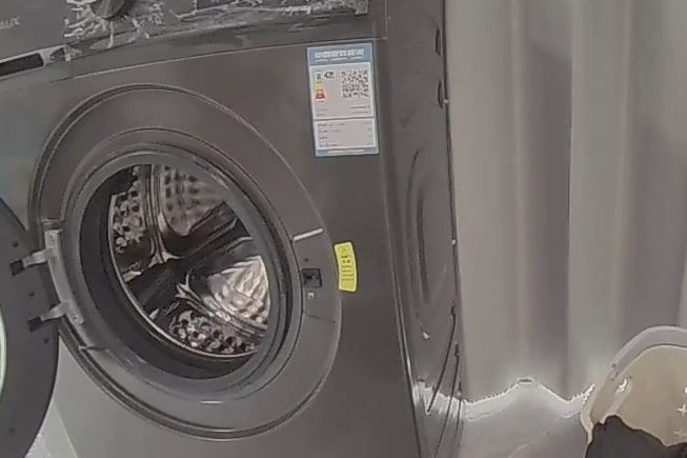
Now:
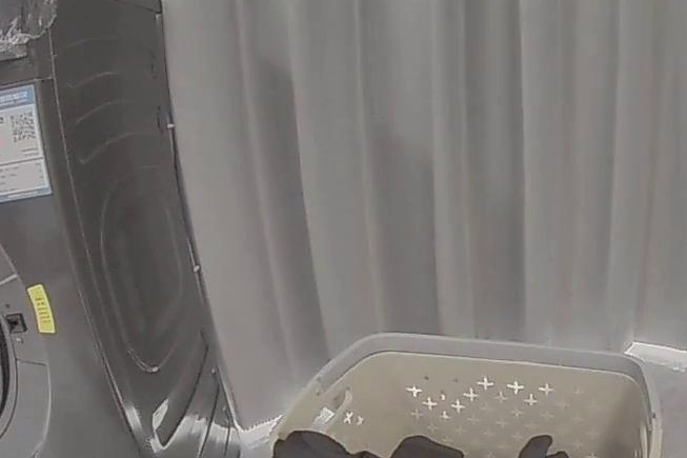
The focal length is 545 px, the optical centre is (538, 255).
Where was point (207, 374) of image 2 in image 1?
[453, 345]
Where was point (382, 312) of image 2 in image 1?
[618, 305]
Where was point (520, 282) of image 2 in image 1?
out of view
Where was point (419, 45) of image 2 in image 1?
out of view
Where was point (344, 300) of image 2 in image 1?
[588, 288]
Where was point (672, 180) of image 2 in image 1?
out of view
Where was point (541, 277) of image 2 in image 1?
out of view
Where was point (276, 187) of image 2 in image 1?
[536, 171]
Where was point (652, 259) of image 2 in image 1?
out of view
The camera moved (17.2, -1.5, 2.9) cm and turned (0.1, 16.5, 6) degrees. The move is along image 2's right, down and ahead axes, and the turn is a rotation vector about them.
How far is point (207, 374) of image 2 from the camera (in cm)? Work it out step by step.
Same point in image 1: (453, 345)
Lens distortion: too large to triangulate
Depth ≈ 83.5 cm
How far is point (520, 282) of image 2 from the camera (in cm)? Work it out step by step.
Same point in image 1: out of view, so can't triangulate
Depth ≈ 110.2 cm
